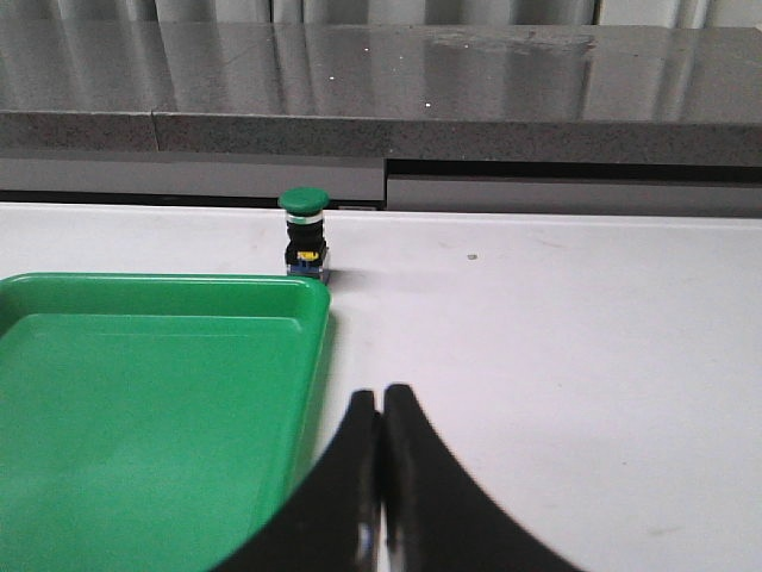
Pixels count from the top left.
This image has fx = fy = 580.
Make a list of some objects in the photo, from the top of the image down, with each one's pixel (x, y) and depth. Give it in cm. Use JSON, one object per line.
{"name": "black bottle with green cap", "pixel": [306, 254], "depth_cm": 45.2}
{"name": "green plastic tray", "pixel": [152, 423], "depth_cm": 34.7}

